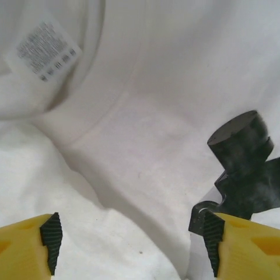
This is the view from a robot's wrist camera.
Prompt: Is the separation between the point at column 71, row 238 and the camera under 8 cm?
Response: No

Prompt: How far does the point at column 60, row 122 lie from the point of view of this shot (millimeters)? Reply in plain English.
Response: The range from the camera to the point at column 60, row 122 is 136 mm.

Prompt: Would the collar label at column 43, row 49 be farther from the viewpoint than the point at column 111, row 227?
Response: No

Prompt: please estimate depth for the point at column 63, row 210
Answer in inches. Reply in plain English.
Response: The camera sees the point at column 63, row 210 at a depth of 5.8 in.

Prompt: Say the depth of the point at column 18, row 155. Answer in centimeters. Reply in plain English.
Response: The point at column 18, row 155 is at a depth of 13.7 cm.

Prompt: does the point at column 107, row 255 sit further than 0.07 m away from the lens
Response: Yes

